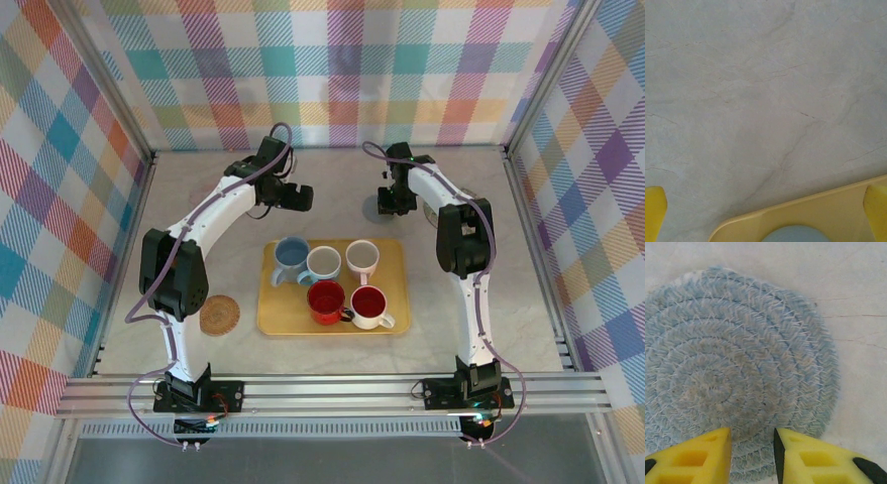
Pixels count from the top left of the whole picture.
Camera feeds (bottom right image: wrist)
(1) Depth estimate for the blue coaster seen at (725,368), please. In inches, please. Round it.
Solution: Looks like 3 in.
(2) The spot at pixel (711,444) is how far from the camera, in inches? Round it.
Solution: 3 in from the camera.
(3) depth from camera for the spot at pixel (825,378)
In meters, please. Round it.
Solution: Somewhere near 0.09 m.
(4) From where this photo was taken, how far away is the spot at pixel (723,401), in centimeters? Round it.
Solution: Looks like 9 cm.
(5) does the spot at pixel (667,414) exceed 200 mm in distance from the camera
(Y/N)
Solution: N.
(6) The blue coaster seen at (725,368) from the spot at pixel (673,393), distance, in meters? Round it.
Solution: 0.03 m or so.
